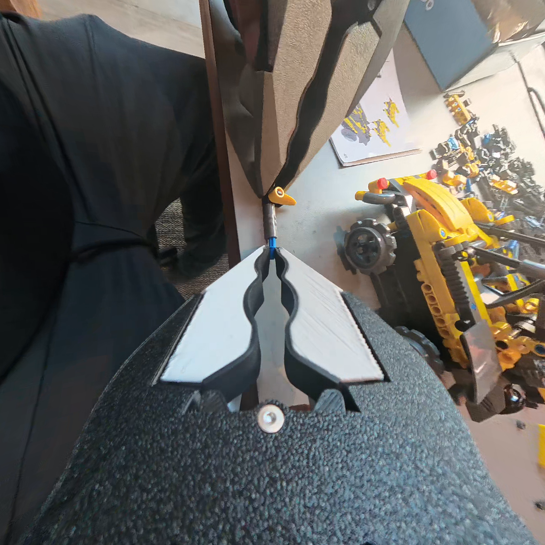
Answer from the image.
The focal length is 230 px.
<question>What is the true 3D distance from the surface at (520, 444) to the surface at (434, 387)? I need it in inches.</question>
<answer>10.9 in.</answer>
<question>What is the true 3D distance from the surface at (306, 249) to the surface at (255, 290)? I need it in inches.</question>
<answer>3.1 in.</answer>
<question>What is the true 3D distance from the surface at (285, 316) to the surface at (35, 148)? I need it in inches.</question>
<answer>9.3 in.</answer>
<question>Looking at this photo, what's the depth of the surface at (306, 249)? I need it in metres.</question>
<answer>0.169 m.</answer>
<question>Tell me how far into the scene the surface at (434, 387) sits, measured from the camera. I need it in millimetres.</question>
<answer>62 mm.</answer>
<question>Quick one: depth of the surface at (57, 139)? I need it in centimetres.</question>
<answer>20.5 cm.</answer>
